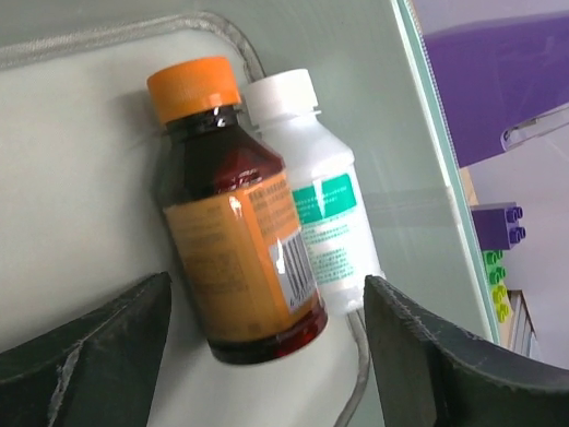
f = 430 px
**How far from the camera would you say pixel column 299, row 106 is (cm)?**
around 16.9 cm

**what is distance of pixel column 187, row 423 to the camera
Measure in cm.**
around 15.4 cm

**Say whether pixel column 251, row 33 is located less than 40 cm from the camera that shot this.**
yes

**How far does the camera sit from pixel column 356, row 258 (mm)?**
around 172 mm

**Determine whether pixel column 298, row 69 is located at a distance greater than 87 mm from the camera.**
yes

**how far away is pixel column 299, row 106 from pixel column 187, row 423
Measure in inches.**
around 5.0 in

